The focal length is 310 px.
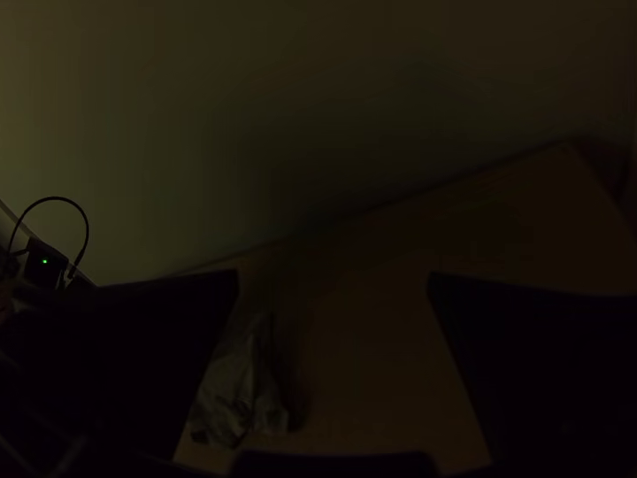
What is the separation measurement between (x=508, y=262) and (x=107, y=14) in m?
0.677

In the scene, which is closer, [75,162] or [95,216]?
[75,162]

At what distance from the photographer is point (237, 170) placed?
19.97 inches

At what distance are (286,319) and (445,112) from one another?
422 millimetres

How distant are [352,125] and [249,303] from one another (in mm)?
377

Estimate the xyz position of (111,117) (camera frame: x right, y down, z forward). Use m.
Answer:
(-0.369, -0.199, 0.413)

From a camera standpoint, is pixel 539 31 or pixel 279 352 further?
pixel 279 352

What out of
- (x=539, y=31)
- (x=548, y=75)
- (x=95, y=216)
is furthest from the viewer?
(x=95, y=216)

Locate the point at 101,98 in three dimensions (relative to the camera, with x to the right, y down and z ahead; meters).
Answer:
(-0.380, -0.224, 0.382)

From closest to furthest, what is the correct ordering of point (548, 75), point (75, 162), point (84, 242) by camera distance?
1. point (548, 75)
2. point (75, 162)
3. point (84, 242)

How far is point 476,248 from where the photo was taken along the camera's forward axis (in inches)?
15.51

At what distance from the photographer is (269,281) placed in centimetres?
58.1

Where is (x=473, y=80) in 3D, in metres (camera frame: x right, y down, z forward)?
(0.223, -0.224, 0.352)

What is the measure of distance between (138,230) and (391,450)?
701 millimetres

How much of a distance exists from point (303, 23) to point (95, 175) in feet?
1.761

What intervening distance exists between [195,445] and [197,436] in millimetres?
22

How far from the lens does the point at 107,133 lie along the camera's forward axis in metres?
0.439

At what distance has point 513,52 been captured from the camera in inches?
12.06

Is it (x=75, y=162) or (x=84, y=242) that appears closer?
(x=75, y=162)

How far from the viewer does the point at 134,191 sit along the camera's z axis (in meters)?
0.559

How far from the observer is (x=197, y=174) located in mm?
518

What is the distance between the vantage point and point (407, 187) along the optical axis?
0.521 meters

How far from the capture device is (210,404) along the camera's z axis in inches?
17.83
